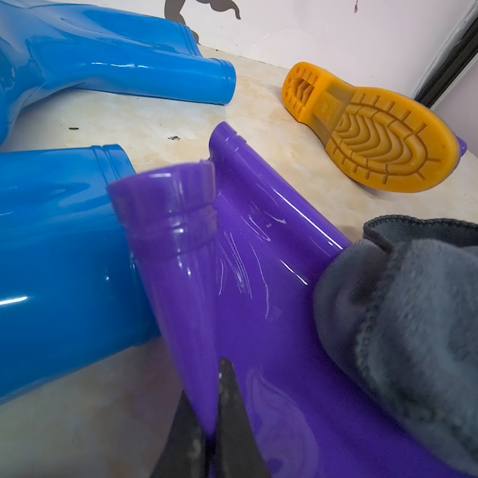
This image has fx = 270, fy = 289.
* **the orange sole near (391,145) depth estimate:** 10.5 in
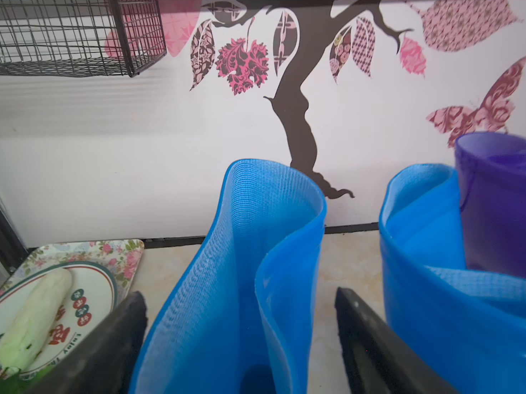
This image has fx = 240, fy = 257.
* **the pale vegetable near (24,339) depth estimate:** 11.6 in
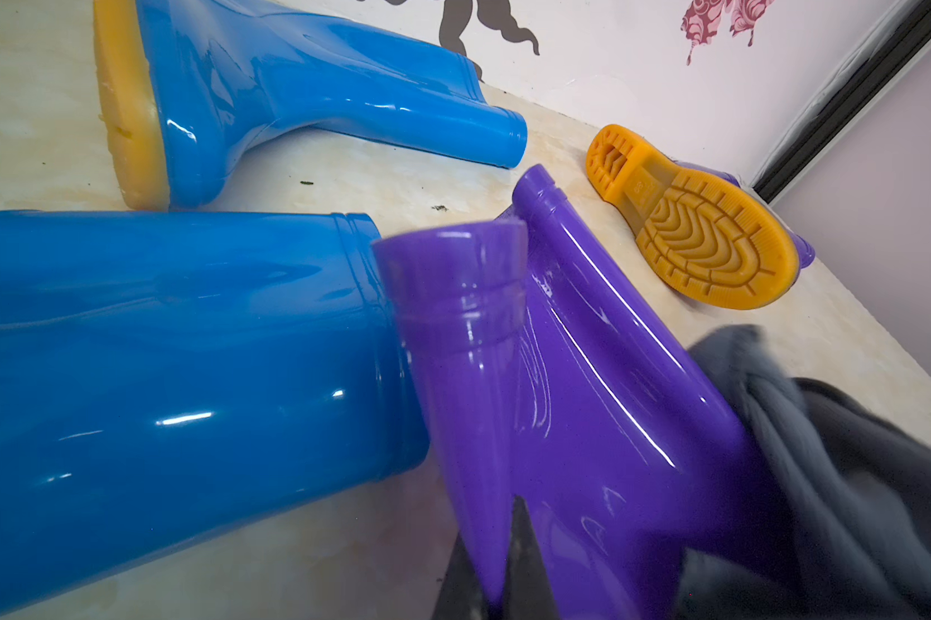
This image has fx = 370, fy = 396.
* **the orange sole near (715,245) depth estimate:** 11.5 in
